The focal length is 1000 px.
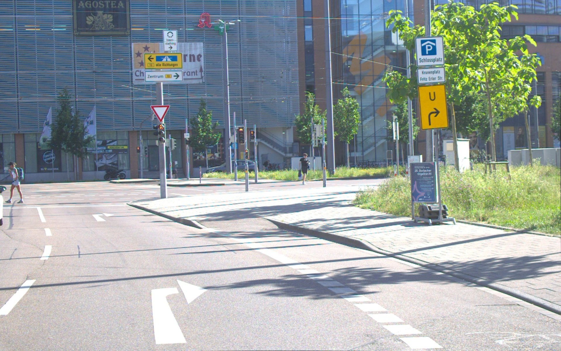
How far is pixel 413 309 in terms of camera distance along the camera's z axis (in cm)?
1027

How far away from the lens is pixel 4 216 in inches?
913

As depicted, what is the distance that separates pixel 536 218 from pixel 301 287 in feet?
30.7

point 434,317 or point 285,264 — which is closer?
point 434,317

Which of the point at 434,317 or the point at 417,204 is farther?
the point at 417,204

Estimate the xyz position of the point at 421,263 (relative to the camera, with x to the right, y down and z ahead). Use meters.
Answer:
(2.11, 1.34, 14.76)

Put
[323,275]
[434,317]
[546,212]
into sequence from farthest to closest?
[546,212]
[323,275]
[434,317]

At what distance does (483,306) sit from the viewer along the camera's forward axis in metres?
10.4

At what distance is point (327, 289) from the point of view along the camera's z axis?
475 inches

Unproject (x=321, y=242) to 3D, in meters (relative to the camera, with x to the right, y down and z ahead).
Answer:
(0.82, 1.33, 18.96)

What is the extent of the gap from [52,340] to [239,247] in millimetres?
9640

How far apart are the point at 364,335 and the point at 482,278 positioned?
440cm

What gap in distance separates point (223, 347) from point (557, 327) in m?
3.09

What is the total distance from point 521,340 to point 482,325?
2.74ft

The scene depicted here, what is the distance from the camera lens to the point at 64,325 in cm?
949

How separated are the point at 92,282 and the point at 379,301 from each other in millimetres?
3989

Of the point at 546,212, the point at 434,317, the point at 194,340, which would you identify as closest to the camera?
the point at 194,340

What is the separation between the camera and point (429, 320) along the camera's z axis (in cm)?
958

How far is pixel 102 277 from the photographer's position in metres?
13.5

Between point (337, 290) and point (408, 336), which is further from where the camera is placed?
point (337, 290)

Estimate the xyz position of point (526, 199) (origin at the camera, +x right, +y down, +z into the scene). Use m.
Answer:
(5.71, 0.62, 23.07)

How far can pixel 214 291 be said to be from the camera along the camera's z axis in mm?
11824

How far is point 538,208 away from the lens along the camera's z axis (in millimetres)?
23159
